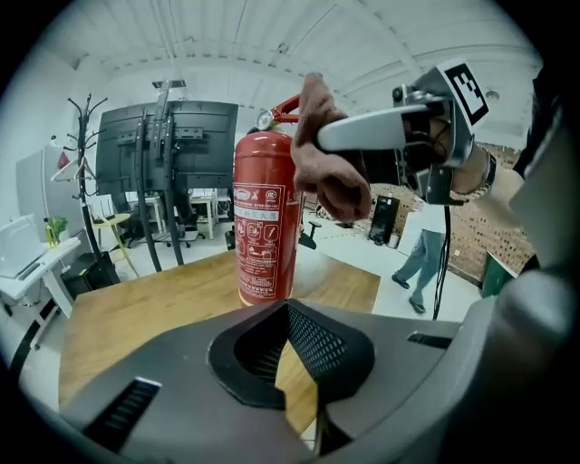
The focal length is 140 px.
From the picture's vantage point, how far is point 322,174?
0.341 ft

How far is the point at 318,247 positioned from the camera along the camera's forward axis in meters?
2.392

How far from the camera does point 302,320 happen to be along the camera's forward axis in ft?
0.265

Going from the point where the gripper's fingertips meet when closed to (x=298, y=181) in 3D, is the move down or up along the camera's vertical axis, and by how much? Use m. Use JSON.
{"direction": "up", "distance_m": 0.094}

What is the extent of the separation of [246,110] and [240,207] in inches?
152.53

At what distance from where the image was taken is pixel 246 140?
180 millimetres

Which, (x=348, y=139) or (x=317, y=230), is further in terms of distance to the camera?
(x=317, y=230)

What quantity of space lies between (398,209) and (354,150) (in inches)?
141.60

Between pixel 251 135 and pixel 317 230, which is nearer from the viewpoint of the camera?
pixel 251 135

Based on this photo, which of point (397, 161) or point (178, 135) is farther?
point (178, 135)

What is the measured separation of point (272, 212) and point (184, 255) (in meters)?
2.137

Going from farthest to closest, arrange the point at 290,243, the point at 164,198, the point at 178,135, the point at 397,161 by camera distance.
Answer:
the point at 164,198 > the point at 178,135 > the point at 290,243 > the point at 397,161

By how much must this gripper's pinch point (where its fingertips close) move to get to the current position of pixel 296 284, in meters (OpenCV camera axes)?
(0.028, 0.137, 0.331)

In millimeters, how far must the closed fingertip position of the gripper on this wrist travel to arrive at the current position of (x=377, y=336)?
72

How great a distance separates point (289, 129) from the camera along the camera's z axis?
11.461 ft

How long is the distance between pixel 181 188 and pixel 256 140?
0.987 metres

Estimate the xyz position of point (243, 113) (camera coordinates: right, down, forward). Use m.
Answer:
(-1.068, -2.848, 2.757)

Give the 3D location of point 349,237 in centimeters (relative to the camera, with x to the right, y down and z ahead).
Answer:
(145.2, 23.8, 298.3)

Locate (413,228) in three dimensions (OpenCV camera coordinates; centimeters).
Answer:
(254.9, 2.5, 215.9)

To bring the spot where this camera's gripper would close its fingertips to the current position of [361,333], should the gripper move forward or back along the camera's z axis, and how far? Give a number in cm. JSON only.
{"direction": "back", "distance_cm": 5.7}

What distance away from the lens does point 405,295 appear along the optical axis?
125.6 cm

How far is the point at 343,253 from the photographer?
7.406 feet

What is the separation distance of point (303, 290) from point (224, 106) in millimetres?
1312

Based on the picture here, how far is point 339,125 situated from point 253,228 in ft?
0.572

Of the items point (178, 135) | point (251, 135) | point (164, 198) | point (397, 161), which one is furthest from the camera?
point (164, 198)

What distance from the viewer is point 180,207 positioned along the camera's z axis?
1.737 m

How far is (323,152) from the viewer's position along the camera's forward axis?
0.113 m
